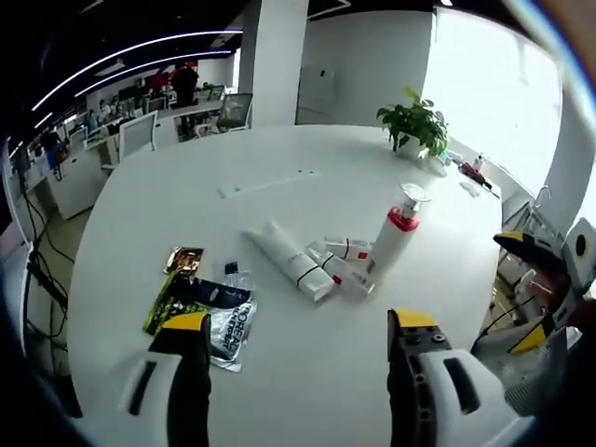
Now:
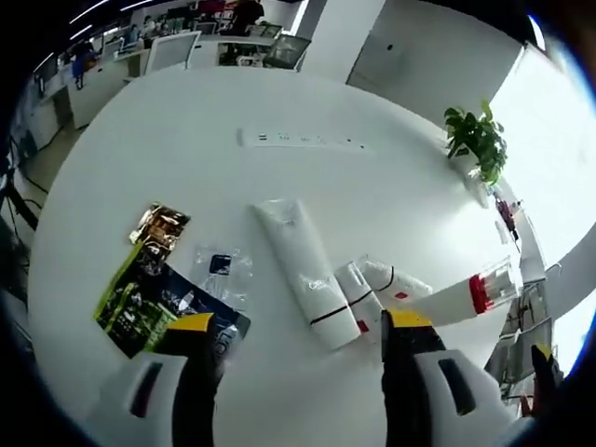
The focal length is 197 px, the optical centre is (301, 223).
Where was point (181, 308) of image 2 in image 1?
[211, 300]
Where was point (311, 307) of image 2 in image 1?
[293, 273]
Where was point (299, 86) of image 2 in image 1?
[253, 141]
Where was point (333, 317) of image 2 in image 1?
[310, 274]
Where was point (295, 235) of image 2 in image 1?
[272, 237]
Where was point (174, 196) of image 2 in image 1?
[189, 239]
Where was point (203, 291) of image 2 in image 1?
[224, 285]
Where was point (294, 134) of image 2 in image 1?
[258, 180]
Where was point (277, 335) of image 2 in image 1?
[279, 300]
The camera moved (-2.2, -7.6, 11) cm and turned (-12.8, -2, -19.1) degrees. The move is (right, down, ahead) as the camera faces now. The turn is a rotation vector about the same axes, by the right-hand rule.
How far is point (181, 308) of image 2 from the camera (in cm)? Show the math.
In image 1: (211, 300)
Lens distortion: too large to triangulate
Estimated depth ≈ 15.1 cm
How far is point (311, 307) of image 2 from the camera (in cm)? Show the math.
In image 1: (293, 273)
Lens distortion: too large to triangulate
Estimated depth ≈ 17.5 cm
